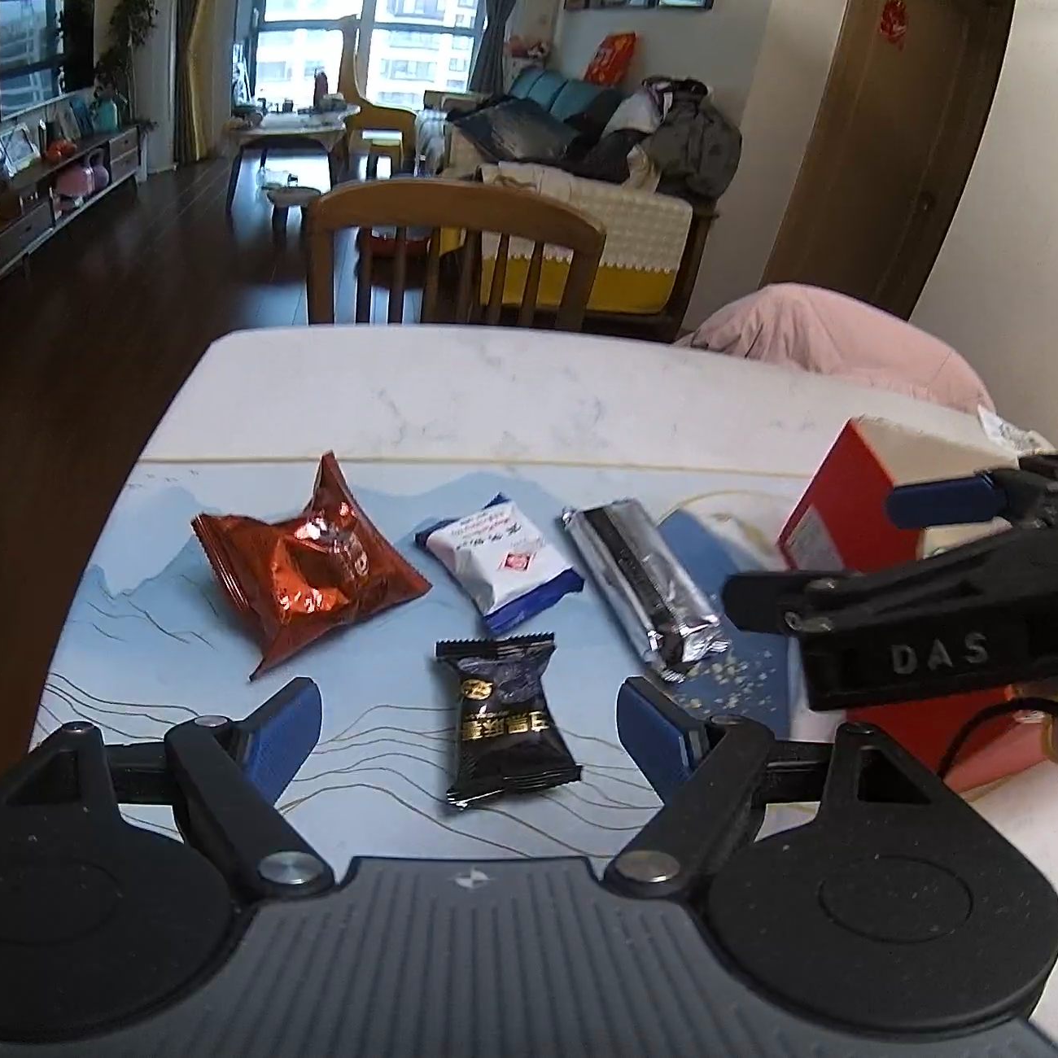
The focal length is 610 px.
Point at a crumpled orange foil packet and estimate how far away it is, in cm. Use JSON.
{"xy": [315, 570], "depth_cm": 27.0}
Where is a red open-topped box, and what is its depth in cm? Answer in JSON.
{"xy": [826, 504], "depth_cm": 33.1}
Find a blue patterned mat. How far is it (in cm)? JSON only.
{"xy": [150, 634], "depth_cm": 27.7}
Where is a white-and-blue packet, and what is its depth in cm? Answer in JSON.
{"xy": [502, 561], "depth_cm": 31.8}
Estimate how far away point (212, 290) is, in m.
2.089
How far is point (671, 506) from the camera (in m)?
0.395
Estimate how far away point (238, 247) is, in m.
2.402
